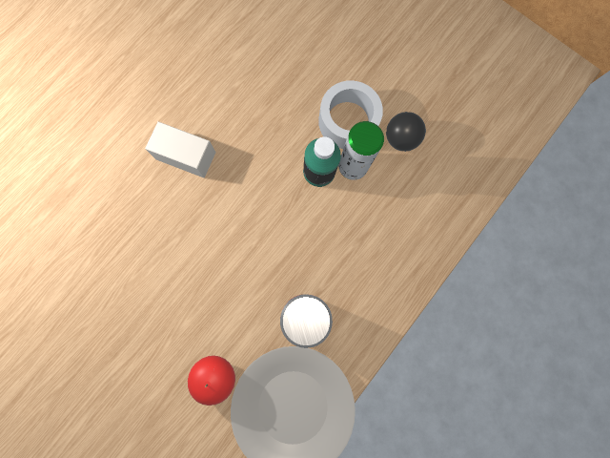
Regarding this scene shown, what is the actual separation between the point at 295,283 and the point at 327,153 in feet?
0.75

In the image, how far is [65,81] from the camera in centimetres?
71.9

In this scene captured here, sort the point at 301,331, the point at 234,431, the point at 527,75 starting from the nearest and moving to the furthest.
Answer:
the point at 301,331
the point at 234,431
the point at 527,75

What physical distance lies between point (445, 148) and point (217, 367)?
538mm

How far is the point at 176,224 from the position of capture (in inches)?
26.89

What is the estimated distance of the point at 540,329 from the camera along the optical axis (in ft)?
4.86

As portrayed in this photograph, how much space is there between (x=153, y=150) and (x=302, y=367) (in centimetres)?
42.8

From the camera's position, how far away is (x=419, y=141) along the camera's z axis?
0.67 m

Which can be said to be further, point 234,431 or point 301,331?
point 234,431

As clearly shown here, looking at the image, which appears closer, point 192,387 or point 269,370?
point 192,387

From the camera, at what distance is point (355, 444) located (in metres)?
1.40

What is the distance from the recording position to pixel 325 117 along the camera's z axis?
2.204ft

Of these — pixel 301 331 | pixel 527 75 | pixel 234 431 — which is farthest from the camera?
pixel 527 75

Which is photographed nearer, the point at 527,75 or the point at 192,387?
the point at 192,387

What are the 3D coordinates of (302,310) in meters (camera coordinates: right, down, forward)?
(-0.003, 0.115, 0.558)

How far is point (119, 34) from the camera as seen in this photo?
737 millimetres

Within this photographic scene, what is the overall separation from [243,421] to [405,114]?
22.02 inches

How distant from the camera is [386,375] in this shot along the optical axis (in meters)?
1.44

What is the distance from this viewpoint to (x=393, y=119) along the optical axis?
67.4 centimetres

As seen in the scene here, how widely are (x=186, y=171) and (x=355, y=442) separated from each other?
1.17 m

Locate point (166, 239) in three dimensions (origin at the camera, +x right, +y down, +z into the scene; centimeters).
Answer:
(-23.7, 1.9, 67.8)

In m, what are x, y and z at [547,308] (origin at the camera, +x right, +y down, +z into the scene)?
(0.914, 0.300, 1.495)

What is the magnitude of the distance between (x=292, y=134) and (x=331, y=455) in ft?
1.75
